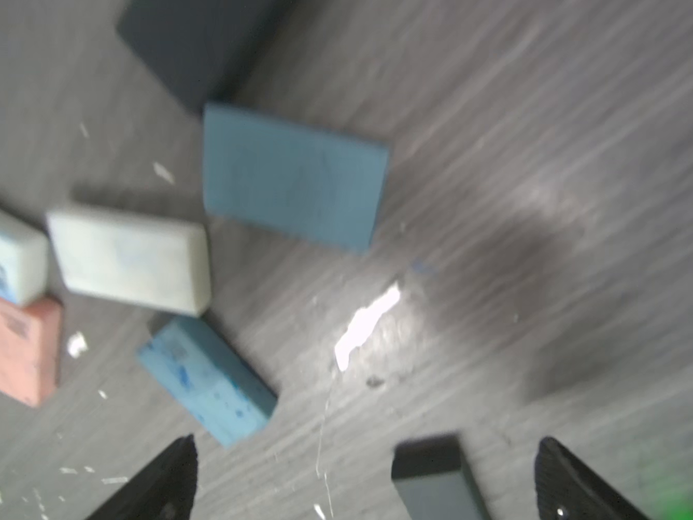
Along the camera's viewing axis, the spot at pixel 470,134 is 7.9 centimetres out.
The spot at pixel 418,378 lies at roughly 11.0 centimetres from the camera.
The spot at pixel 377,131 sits 8.4 centimetres from the camera.
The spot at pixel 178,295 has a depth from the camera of 10.9 centimetres.
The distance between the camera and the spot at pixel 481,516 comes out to 12.0 centimetres.
